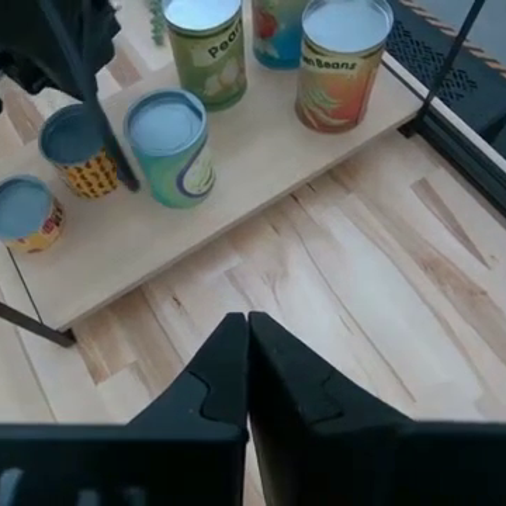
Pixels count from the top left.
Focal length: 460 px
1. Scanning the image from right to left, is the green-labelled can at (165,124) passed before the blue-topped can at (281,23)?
no
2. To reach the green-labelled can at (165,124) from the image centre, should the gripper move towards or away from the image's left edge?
towards
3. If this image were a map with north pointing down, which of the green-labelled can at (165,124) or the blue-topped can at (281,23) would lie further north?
the green-labelled can
